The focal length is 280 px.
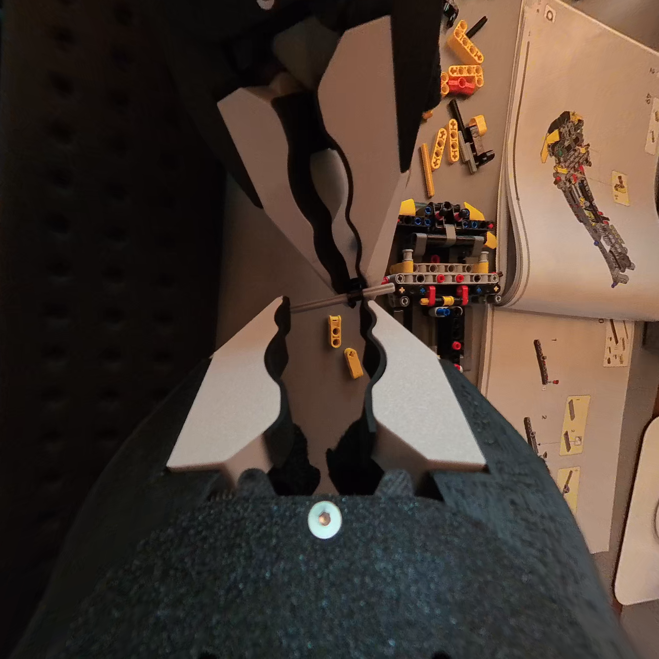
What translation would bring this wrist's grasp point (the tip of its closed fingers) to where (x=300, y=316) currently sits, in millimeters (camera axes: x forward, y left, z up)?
(48, 20, -6)

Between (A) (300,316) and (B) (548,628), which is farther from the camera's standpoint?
(A) (300,316)

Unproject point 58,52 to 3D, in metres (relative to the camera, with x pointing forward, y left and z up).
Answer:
(0.131, 0.129, 0.131)

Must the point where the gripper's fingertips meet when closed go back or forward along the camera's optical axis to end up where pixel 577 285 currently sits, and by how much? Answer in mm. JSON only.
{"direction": "forward", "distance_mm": 76}

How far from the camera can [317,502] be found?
0.171ft

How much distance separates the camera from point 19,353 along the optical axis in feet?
0.443

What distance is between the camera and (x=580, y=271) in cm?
22.8

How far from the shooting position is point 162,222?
151mm

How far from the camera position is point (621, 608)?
32.6 centimetres

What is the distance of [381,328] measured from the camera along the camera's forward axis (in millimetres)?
109

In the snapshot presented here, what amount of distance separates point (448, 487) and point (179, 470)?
0.192 ft

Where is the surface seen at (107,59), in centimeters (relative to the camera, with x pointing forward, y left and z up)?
(13.8, 11.0, 13.4)

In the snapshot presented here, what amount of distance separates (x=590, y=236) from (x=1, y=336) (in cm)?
40.8

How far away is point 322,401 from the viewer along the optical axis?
209 mm

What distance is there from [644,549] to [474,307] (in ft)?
1.239

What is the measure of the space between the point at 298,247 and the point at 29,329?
0.454 ft

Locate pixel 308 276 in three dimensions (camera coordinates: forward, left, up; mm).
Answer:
(199, 15, 39)

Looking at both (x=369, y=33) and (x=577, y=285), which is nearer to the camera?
(x=369, y=33)

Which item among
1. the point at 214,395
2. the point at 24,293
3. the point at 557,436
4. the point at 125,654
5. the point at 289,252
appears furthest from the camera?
the point at 557,436

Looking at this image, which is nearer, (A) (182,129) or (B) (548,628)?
(B) (548,628)

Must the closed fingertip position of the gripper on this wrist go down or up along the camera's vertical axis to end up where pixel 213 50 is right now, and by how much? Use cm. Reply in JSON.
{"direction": "up", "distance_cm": 7.8}

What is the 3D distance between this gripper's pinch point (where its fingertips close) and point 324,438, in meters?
0.115

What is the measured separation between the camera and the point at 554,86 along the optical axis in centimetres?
24.4

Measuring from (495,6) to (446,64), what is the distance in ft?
0.231

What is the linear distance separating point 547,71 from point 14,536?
491 mm

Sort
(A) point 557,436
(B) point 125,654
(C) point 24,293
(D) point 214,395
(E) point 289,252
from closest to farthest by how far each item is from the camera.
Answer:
(B) point 125,654 < (D) point 214,395 < (C) point 24,293 < (E) point 289,252 < (A) point 557,436

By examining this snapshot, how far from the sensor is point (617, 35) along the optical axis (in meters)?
0.261
